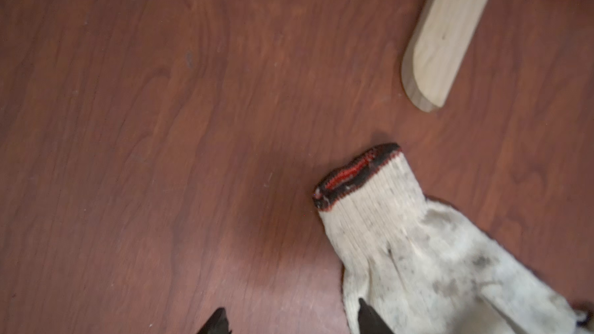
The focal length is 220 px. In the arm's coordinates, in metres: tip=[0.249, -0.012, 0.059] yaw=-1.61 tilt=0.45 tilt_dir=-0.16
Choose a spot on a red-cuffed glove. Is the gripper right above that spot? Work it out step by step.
Red-cuffed glove: at (430, 268)
Where the gripper would land: (291, 268)
Offset right in the image ≈ 0.087 m
Offset up in the image ≈ 0.001 m
Image right, in the arm's axes = (cos(yaw), sin(yaw)) = (cos(-1.61), sin(-1.61)) = (-0.039, -0.999)
Image up, in the arm's axes = (-sin(yaw), cos(yaw)) = (0.999, -0.039)
Move = offset right × image right + offset up × image up = 0.087 × (-0.039, -0.999) + 0.001 × (0.999, -0.039) = (-0.002, -0.087) m
New position = tip + move = (0.249, -0.012) + (-0.002, -0.087) = (0.247, -0.099) m
Distance to move = √((-0.002)² + (-0.087)²) = 0.087 m
Lined up (within 0.02 m)? 0.087 ≥ 0.02, so no
